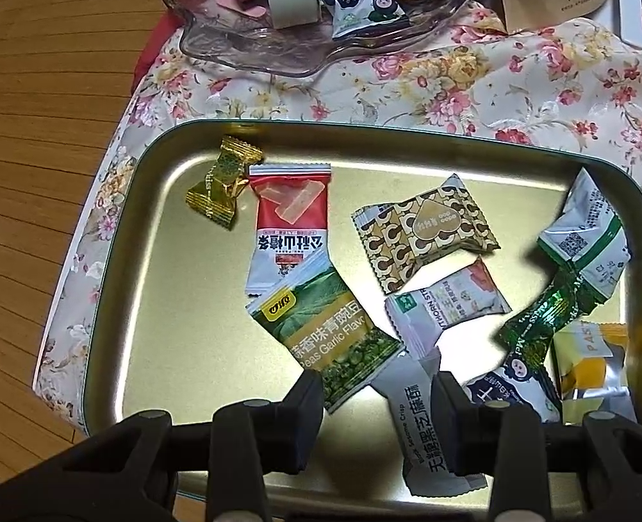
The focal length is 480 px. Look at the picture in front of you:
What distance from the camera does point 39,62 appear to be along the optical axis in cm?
81.8

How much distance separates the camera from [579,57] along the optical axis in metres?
0.257

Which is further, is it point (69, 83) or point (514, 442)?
point (69, 83)

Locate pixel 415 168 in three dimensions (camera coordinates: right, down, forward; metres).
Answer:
(0.056, -0.055, 0.278)

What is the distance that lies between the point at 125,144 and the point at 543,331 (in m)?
0.290

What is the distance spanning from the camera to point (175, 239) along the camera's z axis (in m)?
0.286

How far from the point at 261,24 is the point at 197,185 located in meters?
0.129

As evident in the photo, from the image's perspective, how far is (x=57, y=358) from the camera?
0.281 meters

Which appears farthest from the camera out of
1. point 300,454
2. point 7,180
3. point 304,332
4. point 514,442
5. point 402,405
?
point 7,180

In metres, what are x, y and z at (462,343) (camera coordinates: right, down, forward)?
(0.076, 0.045, 0.250)

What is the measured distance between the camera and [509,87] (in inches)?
10.86

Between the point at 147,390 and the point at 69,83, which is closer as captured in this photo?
the point at 147,390

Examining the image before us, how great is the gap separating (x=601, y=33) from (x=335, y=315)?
0.271 meters

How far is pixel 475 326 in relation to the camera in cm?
25.1

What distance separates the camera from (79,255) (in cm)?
29.5

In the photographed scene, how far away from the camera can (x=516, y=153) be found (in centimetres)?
25.5

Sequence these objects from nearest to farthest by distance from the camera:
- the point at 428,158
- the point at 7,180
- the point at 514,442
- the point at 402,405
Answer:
the point at 514,442
the point at 402,405
the point at 428,158
the point at 7,180

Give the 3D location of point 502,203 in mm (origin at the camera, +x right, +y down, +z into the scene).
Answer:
(106, -34, 266)

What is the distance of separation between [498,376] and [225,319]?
0.153 metres

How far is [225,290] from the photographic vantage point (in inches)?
10.78

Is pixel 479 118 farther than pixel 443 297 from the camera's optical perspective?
Yes

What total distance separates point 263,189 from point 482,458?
209 millimetres

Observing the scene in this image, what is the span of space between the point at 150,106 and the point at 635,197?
31.6cm
